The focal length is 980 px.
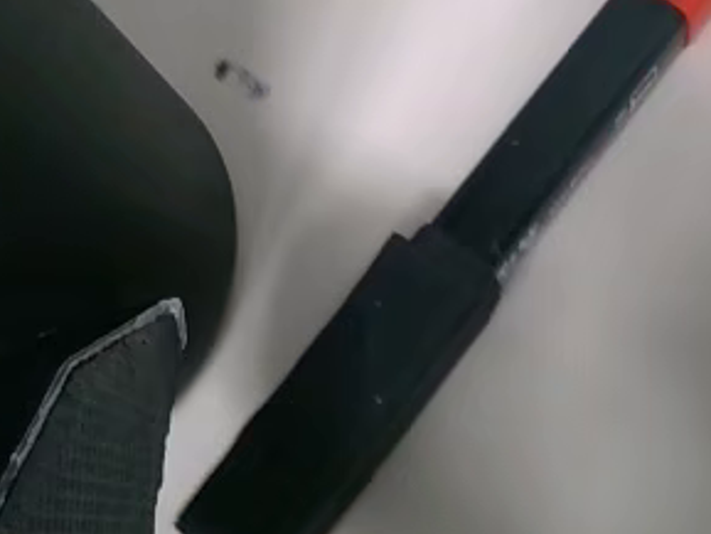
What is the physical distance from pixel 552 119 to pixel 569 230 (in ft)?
0.05

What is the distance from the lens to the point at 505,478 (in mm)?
114

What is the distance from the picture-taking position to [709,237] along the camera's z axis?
0.372 ft

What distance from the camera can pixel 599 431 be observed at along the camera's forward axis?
0.11 m

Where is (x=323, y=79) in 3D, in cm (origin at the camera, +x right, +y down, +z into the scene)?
(-0.4, -2.7, 13.9)

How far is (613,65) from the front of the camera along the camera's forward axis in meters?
0.12

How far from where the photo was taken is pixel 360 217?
0.13 metres

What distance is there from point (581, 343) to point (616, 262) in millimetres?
11

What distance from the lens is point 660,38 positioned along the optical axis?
0.12 m

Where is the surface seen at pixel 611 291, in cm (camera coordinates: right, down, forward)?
(3.1, 0.3, 11.6)

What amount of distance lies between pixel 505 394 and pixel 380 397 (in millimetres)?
15

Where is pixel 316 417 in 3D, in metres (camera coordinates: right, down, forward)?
(-0.005, 0.018, 0.117)

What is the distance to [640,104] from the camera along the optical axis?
4.74 inches

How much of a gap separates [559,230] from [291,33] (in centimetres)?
5.1

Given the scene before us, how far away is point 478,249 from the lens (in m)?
0.12

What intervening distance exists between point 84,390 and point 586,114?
6.9cm

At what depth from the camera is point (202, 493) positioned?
0.391 ft
